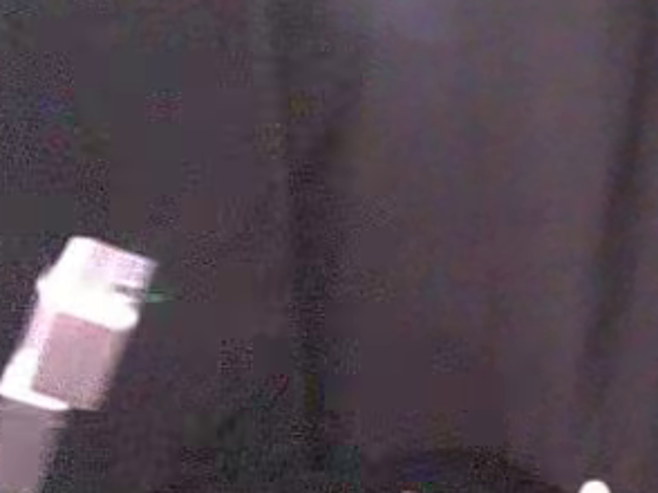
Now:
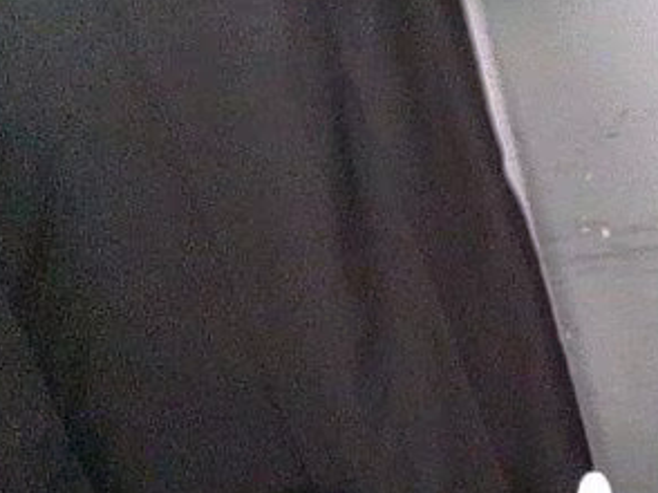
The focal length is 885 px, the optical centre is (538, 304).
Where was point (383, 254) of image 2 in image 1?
[645, 241]
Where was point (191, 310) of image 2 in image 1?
[446, 245]
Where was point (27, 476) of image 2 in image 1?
[256, 361]
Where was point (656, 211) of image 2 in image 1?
out of view
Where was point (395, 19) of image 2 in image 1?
out of view
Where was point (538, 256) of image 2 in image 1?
out of view
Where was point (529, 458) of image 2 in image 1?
out of view
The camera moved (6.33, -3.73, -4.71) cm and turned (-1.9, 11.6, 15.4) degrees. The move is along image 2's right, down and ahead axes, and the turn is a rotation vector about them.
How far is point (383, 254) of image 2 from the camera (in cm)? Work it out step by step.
Match in image 1: (645, 241)
Lens distortion: small
With the camera's turn undone = (645, 241) rotated by (1.9, -11.6, -15.4) degrees = (443, 210)
Disparity in x = 443 - 383 = 60 px
Pixels from centre = 443 - 538 = -95 px
Depth = (focal length · move right - pixels from centre · move ahead) / disparity = (885 · 6.33 - (-95) · (-4.71)) / 60 = (5602.05 - 447.45) / 60 = 5154.6 / 60 = 85.9 cm
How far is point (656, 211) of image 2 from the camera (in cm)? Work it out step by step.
Match in image 1: out of view, so can't triangulate
Depth by eye ≈ 84.3 cm
